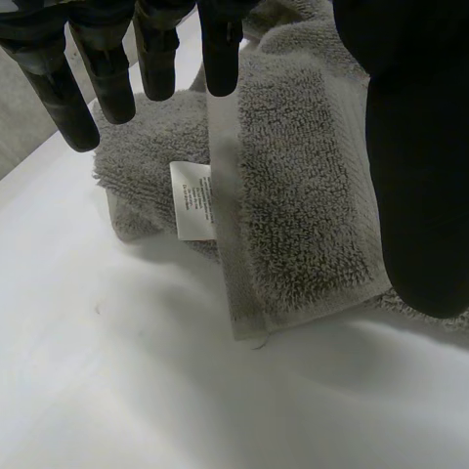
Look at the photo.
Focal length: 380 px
Query: Across the image, toward the small white label, which way does the towel at (298, 251) need to go? Left or right?
Result: left
Query: To get the small white label to the towel at (298, 251), which way does it have to go in the frame: down or up?
Result: down
Query: Is the small white label too wide to fit in a gripper that opens to 30 millimetres? Reply YES or NO.
Result: NO
